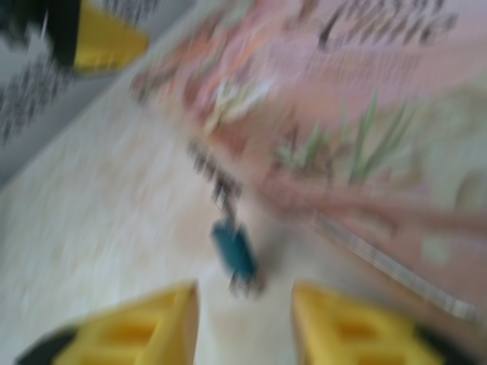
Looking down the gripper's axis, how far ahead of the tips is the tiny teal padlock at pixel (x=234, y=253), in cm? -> Roughly 4.7 cm.
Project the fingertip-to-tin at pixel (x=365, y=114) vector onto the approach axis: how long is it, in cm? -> Approx. 1.7 cm.
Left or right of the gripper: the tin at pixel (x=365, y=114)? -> Pretty sure it's right.
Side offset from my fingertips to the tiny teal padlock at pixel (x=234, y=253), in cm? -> 0.5 cm left to line up with the tiny teal padlock at pixel (x=234, y=253).
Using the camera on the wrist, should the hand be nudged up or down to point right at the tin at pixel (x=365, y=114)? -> Up in the wrist-cam view.
